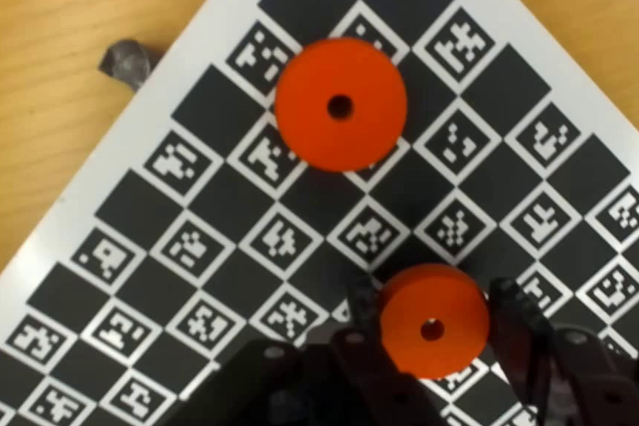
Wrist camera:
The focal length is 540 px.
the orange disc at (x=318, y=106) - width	3.6 centimetres
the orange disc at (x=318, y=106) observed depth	14.8 centimetres
